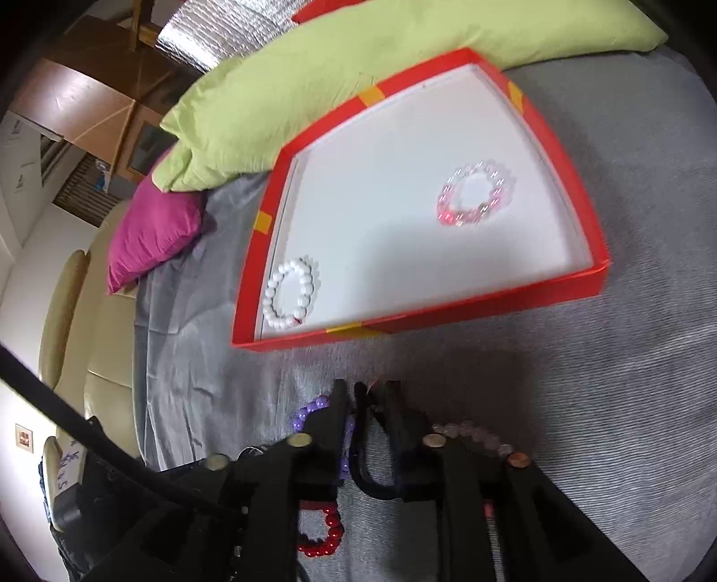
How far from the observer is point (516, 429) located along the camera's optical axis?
101 millimetres

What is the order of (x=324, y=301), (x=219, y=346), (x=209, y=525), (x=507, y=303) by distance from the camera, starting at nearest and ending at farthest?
(x=209, y=525) < (x=507, y=303) < (x=324, y=301) < (x=219, y=346)

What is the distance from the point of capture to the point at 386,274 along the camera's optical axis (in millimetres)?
170

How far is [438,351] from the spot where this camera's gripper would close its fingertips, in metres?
0.042

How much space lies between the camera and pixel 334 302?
19.2 centimetres

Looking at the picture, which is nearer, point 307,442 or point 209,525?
point 209,525

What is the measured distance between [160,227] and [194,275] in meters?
0.140

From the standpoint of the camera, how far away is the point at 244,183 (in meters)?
0.424

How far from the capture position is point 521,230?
0.400ft

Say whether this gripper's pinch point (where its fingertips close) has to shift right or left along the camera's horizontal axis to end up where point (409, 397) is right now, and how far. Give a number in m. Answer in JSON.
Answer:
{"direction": "right", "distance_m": 0.023}

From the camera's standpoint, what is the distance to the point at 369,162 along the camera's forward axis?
0.218m

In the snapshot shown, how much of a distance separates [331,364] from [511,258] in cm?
12.7

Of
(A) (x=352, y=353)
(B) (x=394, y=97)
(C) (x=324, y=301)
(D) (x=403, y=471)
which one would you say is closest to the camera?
(D) (x=403, y=471)

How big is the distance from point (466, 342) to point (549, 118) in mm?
180

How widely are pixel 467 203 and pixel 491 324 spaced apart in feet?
0.239

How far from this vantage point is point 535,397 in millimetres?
101

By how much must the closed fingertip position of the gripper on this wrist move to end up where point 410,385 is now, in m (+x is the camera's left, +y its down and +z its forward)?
(-0.024, 0.001, 0.012)

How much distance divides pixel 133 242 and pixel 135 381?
350 millimetres

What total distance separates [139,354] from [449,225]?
2.484 feet

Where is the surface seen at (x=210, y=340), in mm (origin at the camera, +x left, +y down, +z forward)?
(198, 32, 318)

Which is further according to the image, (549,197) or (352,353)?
(352,353)

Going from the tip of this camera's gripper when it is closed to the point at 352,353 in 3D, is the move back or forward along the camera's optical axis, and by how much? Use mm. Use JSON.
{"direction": "forward", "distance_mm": 43}

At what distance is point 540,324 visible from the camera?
0.356 ft

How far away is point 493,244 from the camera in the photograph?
0.429 ft

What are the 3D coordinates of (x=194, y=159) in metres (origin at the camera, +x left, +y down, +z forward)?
(0.287, -0.266, 0.347)

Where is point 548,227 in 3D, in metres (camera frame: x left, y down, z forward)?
(-0.095, -0.045, 0.113)
